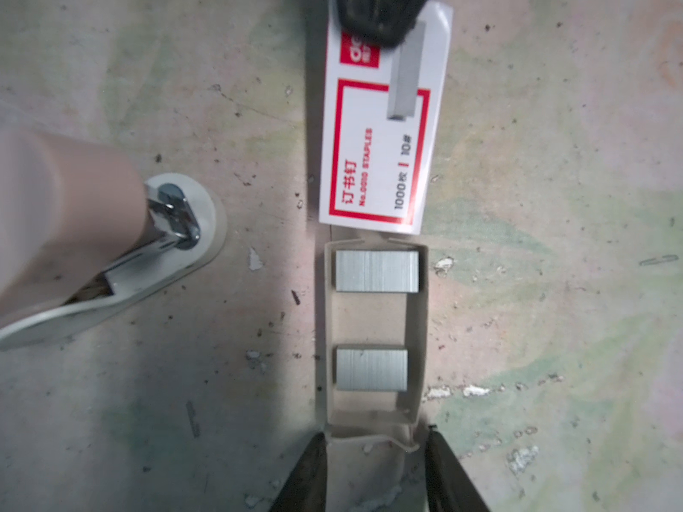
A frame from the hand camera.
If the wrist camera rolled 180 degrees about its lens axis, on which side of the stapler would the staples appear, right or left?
left

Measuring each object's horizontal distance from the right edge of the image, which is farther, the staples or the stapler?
the stapler

